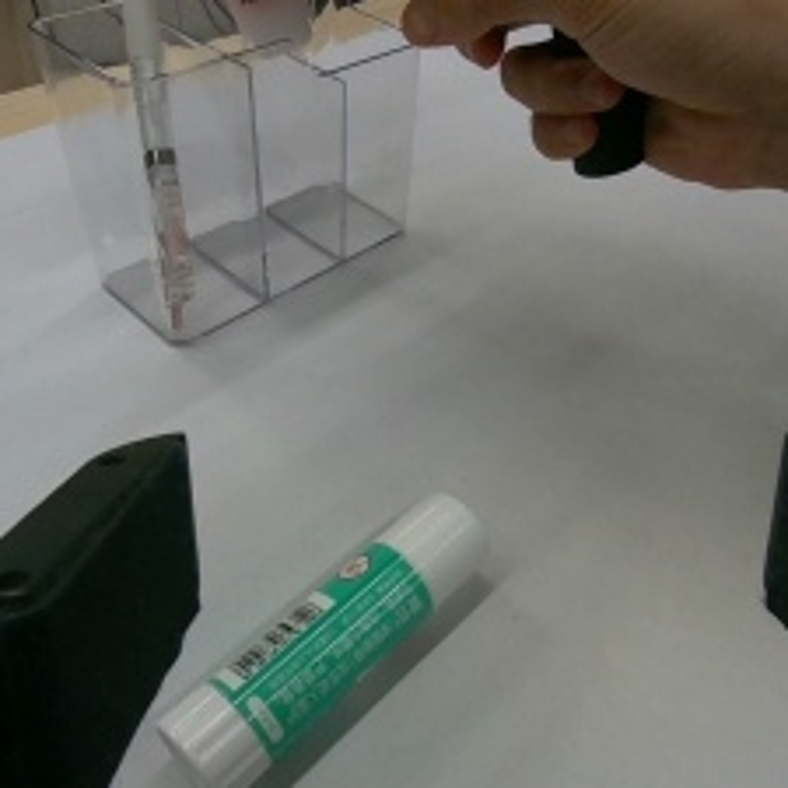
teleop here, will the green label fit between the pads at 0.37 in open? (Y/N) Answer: N.
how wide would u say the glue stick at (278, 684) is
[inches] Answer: 1 in.
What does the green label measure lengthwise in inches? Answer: 2 in.
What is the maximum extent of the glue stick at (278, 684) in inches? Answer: 4 in.
